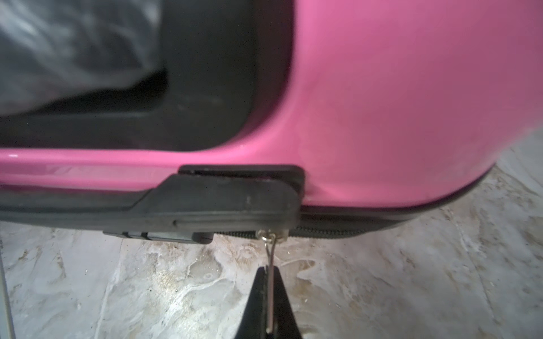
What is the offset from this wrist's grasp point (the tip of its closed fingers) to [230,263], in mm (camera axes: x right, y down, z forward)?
(-39, 42, 102)

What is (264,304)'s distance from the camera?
69 mm

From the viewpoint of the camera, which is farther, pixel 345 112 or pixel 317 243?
pixel 317 243

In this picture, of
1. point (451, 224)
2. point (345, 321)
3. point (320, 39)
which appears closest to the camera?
point (320, 39)

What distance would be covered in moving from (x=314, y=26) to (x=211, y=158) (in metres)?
0.045

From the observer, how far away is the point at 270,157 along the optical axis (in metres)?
0.061

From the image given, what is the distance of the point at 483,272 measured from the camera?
0.166m

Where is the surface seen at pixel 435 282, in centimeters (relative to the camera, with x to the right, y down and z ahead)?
(14.7, 9.4, 16.7)

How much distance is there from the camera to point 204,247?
209 millimetres

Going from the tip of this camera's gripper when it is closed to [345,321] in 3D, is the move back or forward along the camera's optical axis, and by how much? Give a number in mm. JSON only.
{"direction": "forward", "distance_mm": 69}

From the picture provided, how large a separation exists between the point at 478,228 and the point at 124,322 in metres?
0.353

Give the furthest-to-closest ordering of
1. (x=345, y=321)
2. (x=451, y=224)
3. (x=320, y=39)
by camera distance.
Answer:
(x=451, y=224) → (x=345, y=321) → (x=320, y=39)

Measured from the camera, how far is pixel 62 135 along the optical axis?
53 mm

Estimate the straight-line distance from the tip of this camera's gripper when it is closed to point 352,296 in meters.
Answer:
0.121

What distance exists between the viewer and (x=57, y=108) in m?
0.049

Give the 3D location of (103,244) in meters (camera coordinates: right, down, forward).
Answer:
(-0.197, 0.085, 0.228)

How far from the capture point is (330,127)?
0.174 feet

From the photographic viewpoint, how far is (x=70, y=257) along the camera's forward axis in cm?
22.7

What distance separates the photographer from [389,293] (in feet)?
0.552

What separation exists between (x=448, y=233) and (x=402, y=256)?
0.049m

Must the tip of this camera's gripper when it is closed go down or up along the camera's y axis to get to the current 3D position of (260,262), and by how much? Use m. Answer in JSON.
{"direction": "down", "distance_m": 0.038}

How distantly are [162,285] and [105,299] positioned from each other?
0.209ft

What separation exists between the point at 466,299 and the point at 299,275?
138 millimetres

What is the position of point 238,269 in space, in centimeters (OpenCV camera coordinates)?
(-2.9, 9.6, 19.4)

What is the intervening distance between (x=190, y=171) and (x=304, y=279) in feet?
0.537

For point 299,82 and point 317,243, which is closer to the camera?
point 299,82

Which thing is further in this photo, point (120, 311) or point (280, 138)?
point (120, 311)
